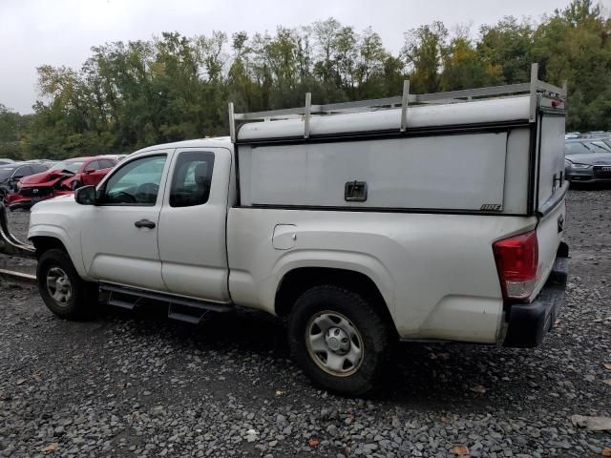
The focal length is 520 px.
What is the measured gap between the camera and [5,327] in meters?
5.72

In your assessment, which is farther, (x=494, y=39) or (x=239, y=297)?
(x=494, y=39)

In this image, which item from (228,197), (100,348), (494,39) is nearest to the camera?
(228,197)

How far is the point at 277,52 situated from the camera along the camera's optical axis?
64688mm

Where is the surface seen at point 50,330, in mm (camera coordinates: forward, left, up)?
(5496, 2675, -1065)

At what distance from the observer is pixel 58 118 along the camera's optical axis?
2249 inches

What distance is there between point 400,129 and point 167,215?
2.21m

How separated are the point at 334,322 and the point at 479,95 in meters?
1.79

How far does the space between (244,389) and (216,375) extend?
14.4 inches

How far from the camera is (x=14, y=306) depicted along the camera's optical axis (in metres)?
6.48

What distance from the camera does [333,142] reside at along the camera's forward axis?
3572 mm

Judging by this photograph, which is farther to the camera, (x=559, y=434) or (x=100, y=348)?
(x=100, y=348)

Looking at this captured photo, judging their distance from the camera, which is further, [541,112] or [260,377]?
[260,377]

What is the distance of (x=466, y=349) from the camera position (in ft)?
14.8

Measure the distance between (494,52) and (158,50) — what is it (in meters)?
44.1

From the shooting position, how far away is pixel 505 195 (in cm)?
303

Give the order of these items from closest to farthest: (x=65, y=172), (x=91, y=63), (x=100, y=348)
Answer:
(x=100, y=348), (x=65, y=172), (x=91, y=63)

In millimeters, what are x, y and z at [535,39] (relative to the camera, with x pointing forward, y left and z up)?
(71125, -31122, 25687)

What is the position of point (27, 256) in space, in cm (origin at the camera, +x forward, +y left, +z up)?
(726, 385, -38)

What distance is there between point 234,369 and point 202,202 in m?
1.41

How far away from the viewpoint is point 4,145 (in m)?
68.4

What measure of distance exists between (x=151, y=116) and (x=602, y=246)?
57.6 m

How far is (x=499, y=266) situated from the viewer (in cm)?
301
